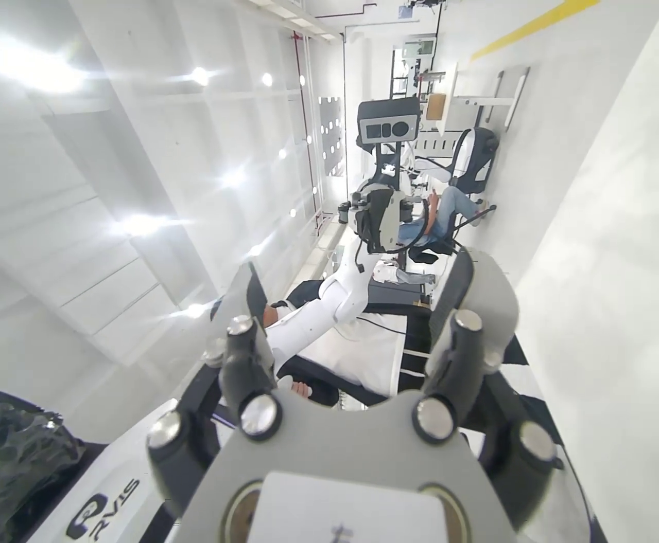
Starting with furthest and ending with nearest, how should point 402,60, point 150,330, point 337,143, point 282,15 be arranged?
1. point 337,143
2. point 402,60
3. point 282,15
4. point 150,330

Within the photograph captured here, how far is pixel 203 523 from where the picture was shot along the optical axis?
0.042 meters

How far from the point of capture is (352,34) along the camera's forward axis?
553.6cm

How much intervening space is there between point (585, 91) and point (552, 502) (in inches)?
85.73

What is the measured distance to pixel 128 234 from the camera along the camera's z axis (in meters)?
2.969

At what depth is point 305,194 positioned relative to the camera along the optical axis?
21.541ft

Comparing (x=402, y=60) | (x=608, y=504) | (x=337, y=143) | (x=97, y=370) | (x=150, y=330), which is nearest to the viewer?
(x=608, y=504)

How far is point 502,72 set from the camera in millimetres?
2392

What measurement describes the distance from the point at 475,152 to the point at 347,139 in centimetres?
482.2

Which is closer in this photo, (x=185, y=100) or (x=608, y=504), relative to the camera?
(x=608, y=504)

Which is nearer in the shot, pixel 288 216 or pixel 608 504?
pixel 608 504

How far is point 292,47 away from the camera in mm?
5292

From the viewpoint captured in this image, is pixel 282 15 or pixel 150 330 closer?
pixel 150 330

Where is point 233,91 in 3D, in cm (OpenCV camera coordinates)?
(-202.3, -283.7, 400.1)

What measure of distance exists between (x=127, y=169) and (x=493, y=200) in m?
4.329

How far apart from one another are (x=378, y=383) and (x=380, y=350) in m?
0.108

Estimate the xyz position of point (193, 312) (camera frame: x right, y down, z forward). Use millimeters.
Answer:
(-2667, 1004, 3922)

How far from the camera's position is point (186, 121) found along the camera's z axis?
3425 millimetres

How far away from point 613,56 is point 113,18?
455.2cm

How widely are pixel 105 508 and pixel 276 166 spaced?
5.661m

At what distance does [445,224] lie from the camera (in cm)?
246.4

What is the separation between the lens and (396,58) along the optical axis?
5.548 meters

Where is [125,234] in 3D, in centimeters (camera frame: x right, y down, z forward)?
(-285.8, -24.4, 293.0)
